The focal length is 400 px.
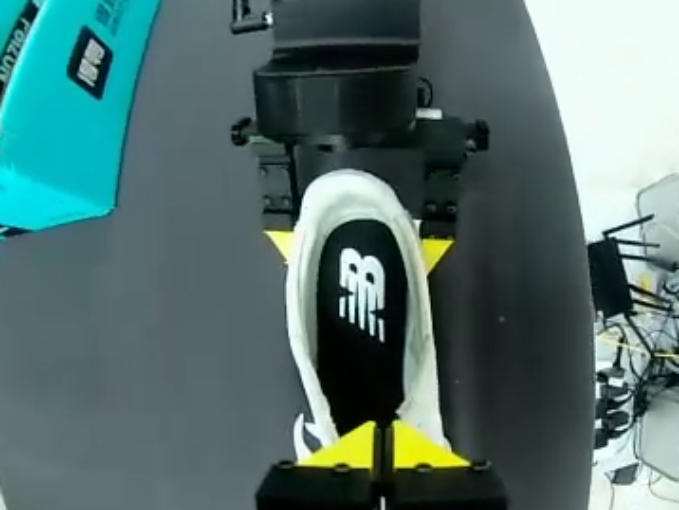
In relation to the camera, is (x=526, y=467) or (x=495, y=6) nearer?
(x=526, y=467)

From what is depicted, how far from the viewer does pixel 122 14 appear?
0.313 metres

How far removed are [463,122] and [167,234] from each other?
0.256m

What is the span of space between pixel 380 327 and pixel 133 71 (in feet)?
1.186

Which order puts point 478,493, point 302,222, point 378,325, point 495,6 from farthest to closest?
point 495,6 → point 378,325 → point 302,222 → point 478,493

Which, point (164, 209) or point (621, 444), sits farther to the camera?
point (621, 444)

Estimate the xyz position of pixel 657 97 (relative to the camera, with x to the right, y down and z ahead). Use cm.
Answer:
(114.1, -61.6, 104.1)

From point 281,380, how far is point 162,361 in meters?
0.110

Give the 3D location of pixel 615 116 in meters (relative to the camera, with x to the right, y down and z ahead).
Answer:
(0.906, -0.489, 1.051)

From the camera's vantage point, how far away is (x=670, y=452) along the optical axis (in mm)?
630

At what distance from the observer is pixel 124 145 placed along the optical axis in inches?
13.75

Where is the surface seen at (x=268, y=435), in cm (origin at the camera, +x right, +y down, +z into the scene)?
(-5.9, 14.1, 29.1)

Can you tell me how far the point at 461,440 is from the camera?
0.271m

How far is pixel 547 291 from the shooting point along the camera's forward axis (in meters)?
0.280

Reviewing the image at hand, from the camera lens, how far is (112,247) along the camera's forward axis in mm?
334

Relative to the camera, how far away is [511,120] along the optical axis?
0.305m

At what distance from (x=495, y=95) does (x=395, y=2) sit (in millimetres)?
199

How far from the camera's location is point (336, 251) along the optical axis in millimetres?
260

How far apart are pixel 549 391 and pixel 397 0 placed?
0.935 ft

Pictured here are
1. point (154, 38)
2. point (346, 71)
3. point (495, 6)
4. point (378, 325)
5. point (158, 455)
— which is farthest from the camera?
point (154, 38)

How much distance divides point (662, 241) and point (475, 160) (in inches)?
30.90

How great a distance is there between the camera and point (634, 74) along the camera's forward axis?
1.063 meters

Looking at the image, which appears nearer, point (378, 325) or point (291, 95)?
point (291, 95)
